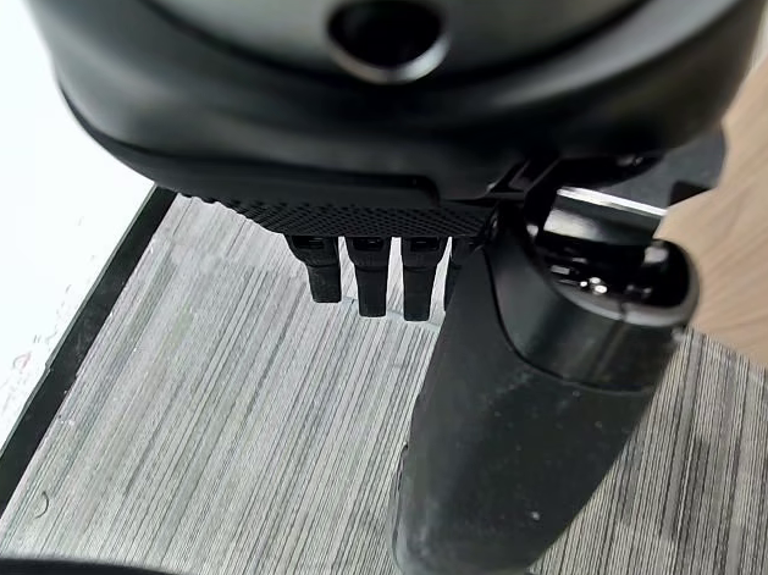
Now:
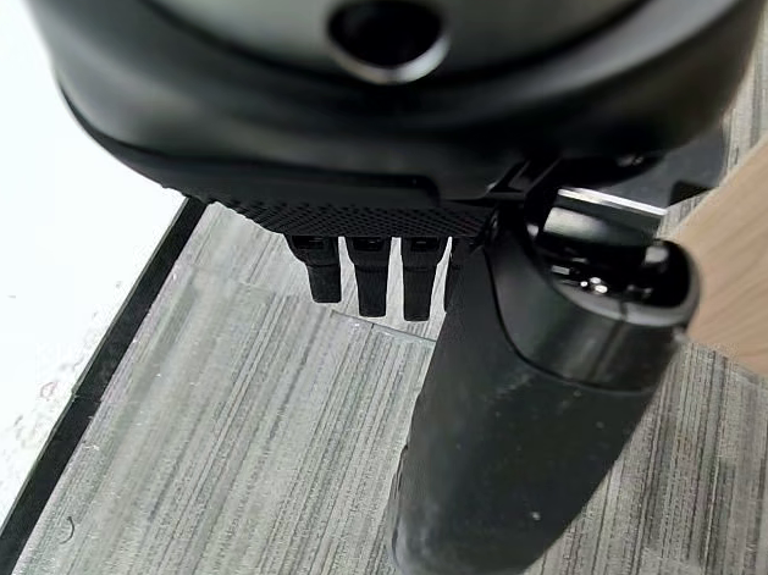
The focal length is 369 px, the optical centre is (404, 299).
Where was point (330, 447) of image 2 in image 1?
[307, 422]
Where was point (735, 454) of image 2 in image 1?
[710, 431]
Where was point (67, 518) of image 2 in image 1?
[42, 492]
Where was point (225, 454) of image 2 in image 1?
[201, 429]
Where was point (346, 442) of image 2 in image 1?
[323, 417]
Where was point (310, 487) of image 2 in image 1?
[286, 462]
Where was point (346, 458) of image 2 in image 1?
[323, 433]
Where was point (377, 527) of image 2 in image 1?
[353, 502]
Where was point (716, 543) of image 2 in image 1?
[689, 519]
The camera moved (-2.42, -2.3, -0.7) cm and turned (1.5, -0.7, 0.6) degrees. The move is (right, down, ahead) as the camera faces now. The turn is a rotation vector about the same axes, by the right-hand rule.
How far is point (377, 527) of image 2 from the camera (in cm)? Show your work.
Match in image 1: (353, 502)
Lens distortion: small
Corrected for the turn = (353, 502) rotated by (-1.5, 0.7, -0.6) degrees = (359, 515)
Shift in x = 359 - 377 = -18 px
Pixels from centre = 359 - 404 = -45 px
Depth = (focal length × move right - pixels from centre × move ahead) / shift = (369 × (-2.42) - (-45) × (-0.7)) / (-18) = (-892.98 - 31.5) / (-18) = -924.48 / (-18) = 51.4 cm
